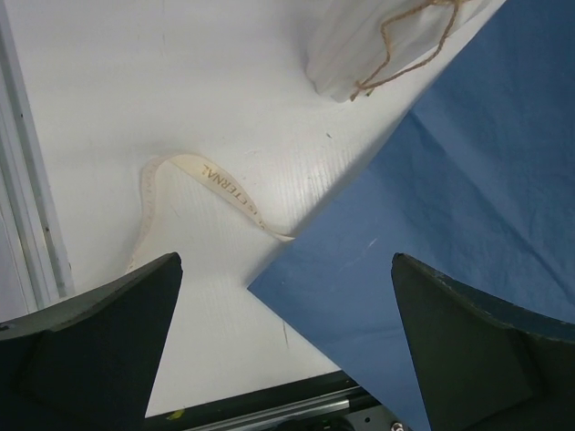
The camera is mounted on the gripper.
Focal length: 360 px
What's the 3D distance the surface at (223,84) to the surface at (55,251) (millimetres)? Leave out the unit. 243
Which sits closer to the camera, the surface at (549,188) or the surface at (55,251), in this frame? surface at (55,251)
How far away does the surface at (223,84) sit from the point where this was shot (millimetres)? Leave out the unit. 369
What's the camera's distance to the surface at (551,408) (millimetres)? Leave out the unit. 61
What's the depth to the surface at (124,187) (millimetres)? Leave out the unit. 363
